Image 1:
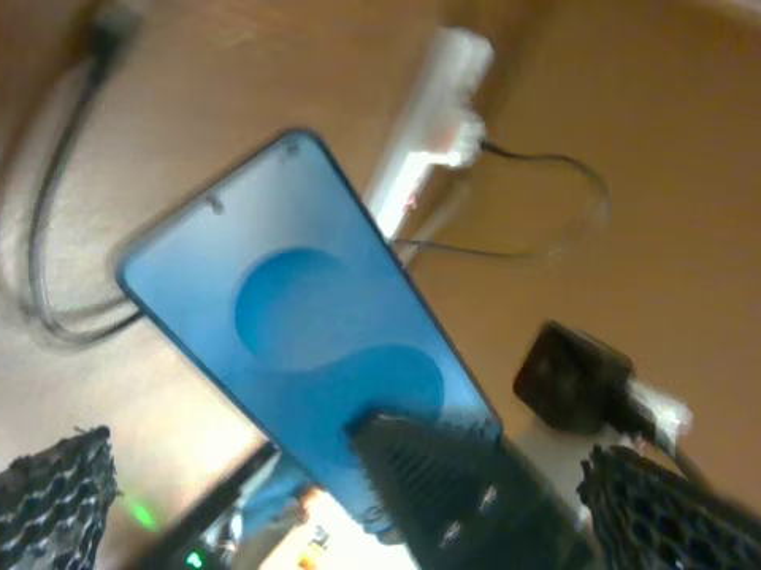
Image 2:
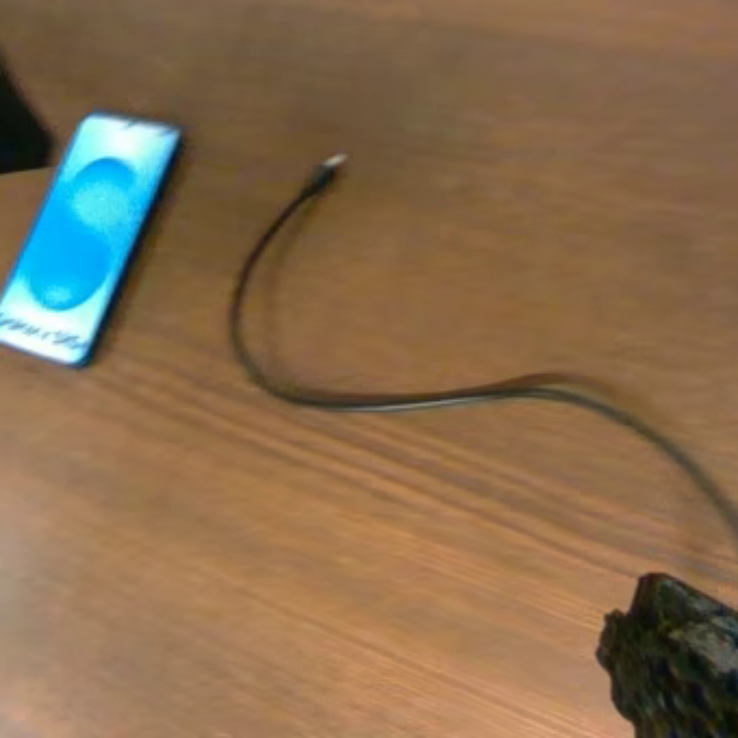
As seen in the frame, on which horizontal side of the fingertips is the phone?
Left.

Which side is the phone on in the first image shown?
Left.

